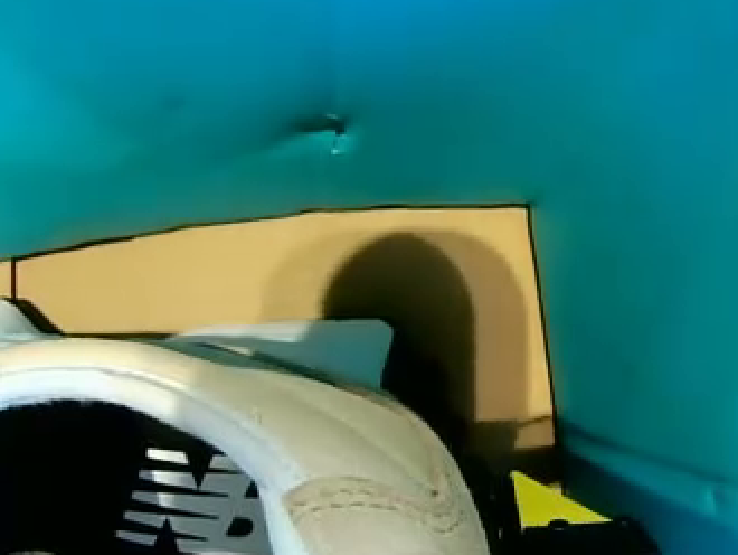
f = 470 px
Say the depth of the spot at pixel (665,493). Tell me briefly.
Roughly 89 mm from the viewpoint.

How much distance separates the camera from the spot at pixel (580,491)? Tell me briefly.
Estimated at 139 mm.

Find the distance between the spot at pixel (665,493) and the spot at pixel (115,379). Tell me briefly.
Around 124 mm, point to point.

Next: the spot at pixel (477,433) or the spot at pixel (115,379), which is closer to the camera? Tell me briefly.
The spot at pixel (115,379) is closer.

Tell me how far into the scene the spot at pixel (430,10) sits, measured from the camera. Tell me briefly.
Maybe 74 mm.

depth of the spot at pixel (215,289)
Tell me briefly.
Maybe 159 mm.

